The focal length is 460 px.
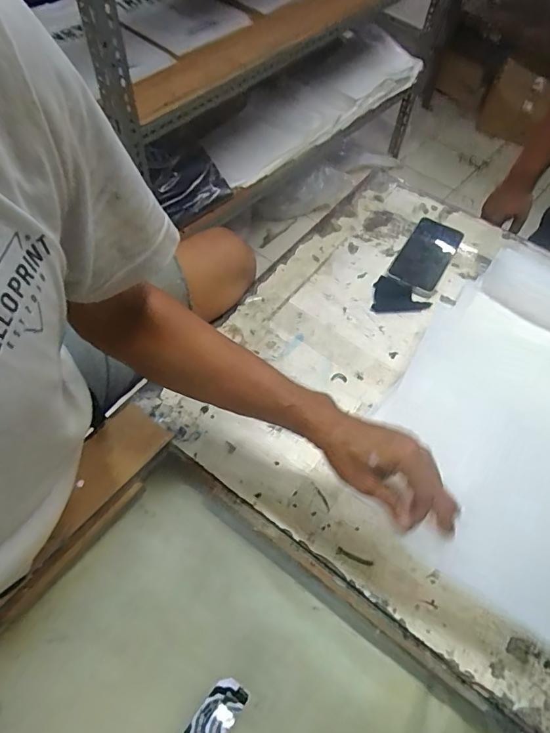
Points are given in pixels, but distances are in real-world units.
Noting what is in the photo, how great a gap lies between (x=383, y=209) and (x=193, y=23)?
77.5 cm

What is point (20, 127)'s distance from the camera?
224mm

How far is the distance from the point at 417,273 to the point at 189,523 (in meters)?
0.48

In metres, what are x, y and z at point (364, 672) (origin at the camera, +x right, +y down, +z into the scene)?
(0.092, 0.314, 0.476)

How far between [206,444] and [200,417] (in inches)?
1.53

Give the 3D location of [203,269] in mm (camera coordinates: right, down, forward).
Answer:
(-98, -133, 635)

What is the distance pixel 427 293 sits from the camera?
0.69 meters

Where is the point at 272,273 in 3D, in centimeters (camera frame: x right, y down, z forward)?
(-0.4, -14.4, 71.3)

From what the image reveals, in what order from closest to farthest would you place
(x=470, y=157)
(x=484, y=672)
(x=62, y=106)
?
(x=62, y=106) < (x=484, y=672) < (x=470, y=157)

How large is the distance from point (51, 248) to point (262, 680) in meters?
0.46

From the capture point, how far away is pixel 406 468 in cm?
41.7

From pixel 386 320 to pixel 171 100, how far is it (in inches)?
29.20

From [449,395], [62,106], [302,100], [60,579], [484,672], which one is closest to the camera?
[62,106]

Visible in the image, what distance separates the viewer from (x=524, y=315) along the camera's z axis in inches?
25.28

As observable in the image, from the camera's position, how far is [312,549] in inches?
19.94

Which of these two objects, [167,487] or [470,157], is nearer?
[167,487]

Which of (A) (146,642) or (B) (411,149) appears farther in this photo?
(B) (411,149)

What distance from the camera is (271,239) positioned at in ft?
5.53

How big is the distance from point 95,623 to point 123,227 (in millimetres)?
424

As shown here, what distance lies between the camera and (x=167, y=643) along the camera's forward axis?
0.49m

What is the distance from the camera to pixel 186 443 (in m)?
0.56

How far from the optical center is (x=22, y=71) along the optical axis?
214mm
